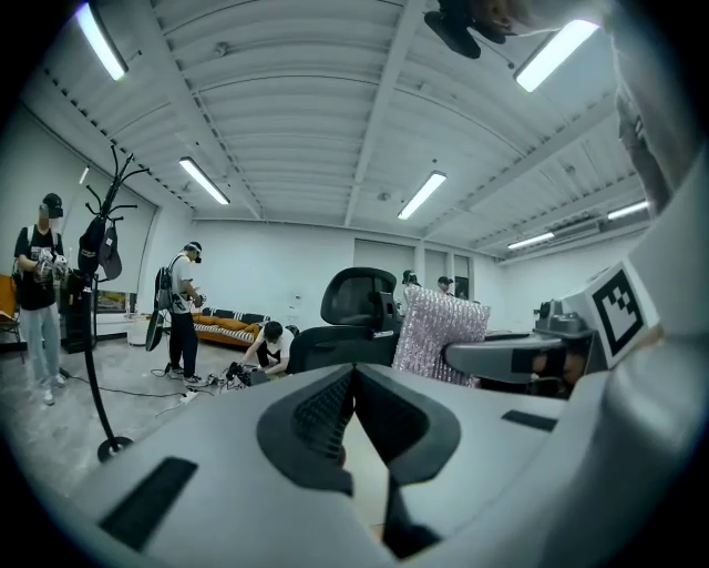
Distance, pixel (281, 260) to the scrubber at (440, 332)? Use metres. Answer: 3.6m
Pixel (239, 314) is how far from the camera? Use metres. Answer: 3.1m
Depth estimate for pixel (288, 318), please. Use metres. Answer: 3.3m
Compared with the scrubber at (440, 332), is pixel (357, 314) closer to the camera? (Y/N) Answer: N
what is distance of pixel (327, 222) to the camera
Use metres. Answer: 3.4m
In this picture, how far from the camera is pixel (392, 233)? Use metres. Answer: 3.7m
What's the depth to pixel (281, 260)? Use metres. Answer: 3.4m
